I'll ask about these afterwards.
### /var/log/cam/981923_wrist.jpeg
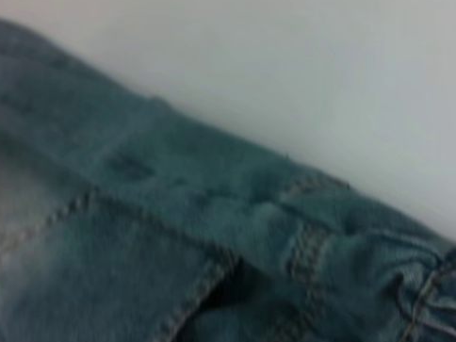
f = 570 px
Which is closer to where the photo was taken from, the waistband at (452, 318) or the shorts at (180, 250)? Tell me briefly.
The waistband is the nearer one.
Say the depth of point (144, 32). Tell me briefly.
About 40.1 cm.
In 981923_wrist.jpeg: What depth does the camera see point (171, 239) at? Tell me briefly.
26.4 cm or so.
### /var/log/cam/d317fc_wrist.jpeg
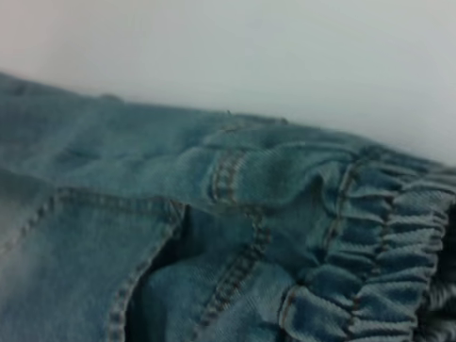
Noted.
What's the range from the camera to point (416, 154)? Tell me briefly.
About 25.3 cm.
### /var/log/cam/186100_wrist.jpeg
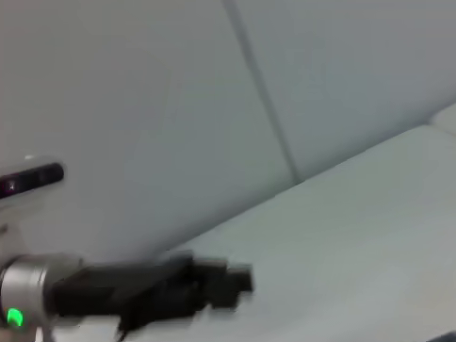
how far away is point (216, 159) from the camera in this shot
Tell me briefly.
76.2 cm from the camera.
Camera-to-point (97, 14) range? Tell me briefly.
It's 65.5 cm away.
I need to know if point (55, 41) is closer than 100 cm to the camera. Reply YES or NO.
YES
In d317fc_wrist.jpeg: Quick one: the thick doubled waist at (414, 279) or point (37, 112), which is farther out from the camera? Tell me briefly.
Point (37, 112) is the farther one.
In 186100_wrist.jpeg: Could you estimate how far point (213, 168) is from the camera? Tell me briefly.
Around 76.6 cm.
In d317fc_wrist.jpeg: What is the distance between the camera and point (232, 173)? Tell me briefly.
Close to 21.6 cm.
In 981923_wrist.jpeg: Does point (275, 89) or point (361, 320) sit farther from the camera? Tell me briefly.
Point (275, 89) lies farther out.
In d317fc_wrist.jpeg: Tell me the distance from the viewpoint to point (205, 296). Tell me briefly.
Somewhere near 22.5 cm.
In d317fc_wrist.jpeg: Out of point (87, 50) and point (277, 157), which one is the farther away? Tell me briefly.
Point (87, 50) sits farther back.
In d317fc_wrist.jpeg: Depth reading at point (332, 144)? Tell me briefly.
The camera is 20.7 cm from point (332, 144).
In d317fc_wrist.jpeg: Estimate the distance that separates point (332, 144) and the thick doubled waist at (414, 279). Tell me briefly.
About 5.9 cm.
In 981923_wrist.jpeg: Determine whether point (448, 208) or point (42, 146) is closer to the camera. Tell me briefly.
I'd say point (448, 208).
